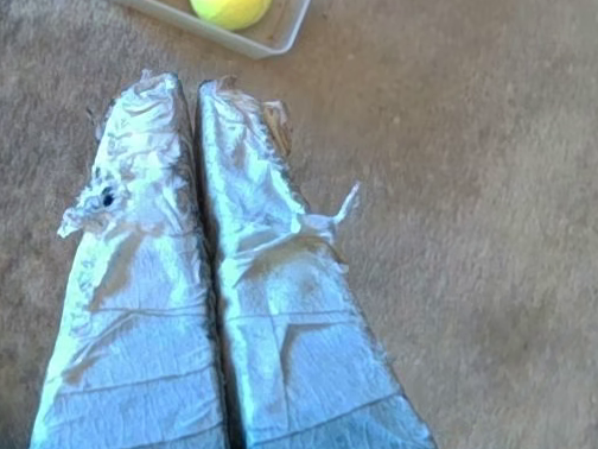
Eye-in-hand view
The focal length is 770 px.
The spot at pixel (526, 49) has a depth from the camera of 68.0 centimetres.
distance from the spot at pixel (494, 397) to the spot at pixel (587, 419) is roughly 7.7 centimetres
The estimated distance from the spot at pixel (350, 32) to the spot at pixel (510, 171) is 17.2 centimetres.
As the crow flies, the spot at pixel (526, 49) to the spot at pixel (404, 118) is 11.9 centimetres.
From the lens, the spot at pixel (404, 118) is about 65.8 centimetres away.
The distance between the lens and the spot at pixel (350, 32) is 64.9 centimetres.
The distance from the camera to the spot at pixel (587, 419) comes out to 69.0 centimetres.
